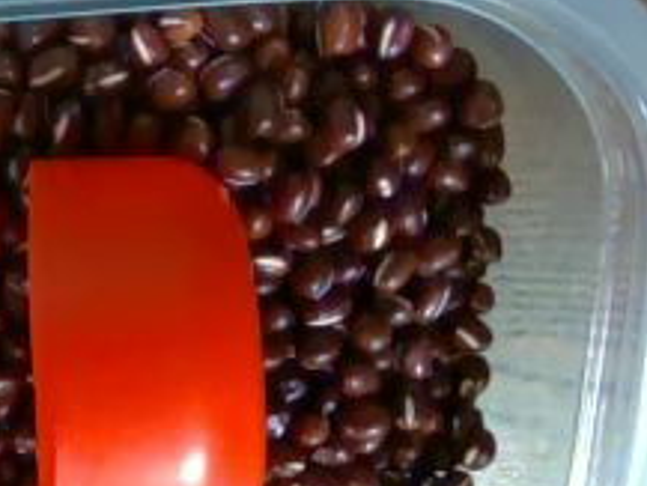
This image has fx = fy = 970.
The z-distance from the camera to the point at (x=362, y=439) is 156 mm.
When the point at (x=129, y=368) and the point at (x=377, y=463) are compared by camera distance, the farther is the point at (x=377, y=463).
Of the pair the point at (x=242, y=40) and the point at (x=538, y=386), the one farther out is the point at (x=538, y=386).
